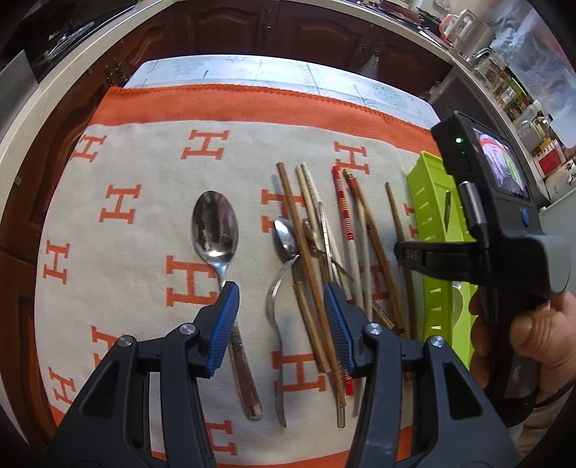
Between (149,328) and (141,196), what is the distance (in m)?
0.12

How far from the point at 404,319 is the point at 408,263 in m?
0.06

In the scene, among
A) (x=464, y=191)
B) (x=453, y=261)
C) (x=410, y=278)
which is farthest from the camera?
(x=410, y=278)

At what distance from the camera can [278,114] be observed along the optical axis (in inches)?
10.00

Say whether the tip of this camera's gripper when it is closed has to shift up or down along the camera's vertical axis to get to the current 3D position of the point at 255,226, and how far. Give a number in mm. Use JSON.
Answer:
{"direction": "up", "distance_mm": 35}

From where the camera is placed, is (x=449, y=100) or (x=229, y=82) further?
(x=449, y=100)

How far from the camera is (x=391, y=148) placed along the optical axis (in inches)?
10.71

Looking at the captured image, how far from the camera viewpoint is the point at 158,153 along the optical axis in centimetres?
20.6

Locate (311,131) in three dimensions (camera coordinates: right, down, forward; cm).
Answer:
(3.6, -11.5, 25.2)

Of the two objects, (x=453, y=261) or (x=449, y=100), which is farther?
(x=449, y=100)

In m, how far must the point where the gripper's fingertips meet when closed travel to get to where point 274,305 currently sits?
0.05

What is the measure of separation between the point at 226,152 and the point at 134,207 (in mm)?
111

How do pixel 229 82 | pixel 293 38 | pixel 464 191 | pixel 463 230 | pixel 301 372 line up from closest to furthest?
pixel 464 191, pixel 301 372, pixel 463 230, pixel 229 82, pixel 293 38

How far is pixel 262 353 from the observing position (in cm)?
15.8

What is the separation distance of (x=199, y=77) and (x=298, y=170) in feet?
0.77

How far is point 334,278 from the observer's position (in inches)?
7.30

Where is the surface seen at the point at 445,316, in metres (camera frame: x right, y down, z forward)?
(0.160, 0.089, 0.160)

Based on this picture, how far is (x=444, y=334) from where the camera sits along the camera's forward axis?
15.5 centimetres

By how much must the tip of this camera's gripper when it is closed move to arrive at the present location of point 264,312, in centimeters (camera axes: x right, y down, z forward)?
(-1.4, 3.5, 4.1)

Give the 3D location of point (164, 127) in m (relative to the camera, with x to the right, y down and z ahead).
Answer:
(-0.141, -0.119, 0.220)

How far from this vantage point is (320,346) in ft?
0.53

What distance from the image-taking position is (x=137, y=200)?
7.23 inches

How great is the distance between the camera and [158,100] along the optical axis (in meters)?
0.23

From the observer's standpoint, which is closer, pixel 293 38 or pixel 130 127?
pixel 130 127

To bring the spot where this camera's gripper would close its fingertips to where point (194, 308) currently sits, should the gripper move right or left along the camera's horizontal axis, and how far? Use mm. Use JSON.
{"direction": "left", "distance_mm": 71}

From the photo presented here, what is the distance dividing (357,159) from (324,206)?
0.09 metres

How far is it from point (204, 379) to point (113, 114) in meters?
0.34
